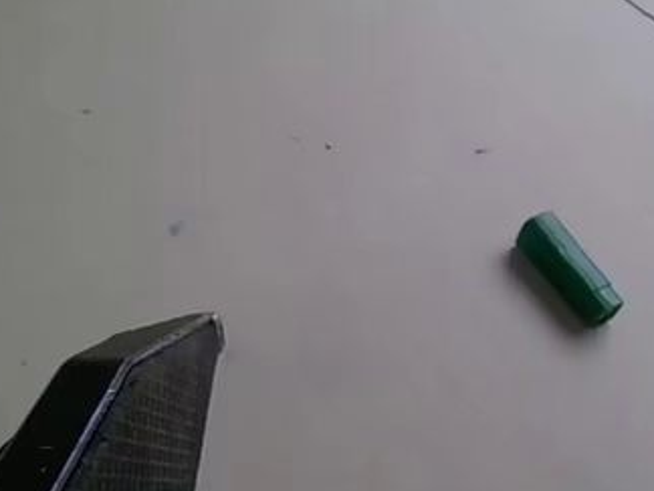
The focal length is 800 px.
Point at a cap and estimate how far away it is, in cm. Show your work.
Pixel: (568, 267)
Edges: (526, 223), (613, 316)
Size in pixels = √((613 - 526)² + (316 - 223)²) = 127 px
Real size ≈ 3.3 cm
Depth = focal length · real size / size in pixels = 800 · 3.3 / 127 = 20.8 cm
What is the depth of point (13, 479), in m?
0.06
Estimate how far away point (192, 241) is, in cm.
19.8
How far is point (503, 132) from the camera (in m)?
0.24
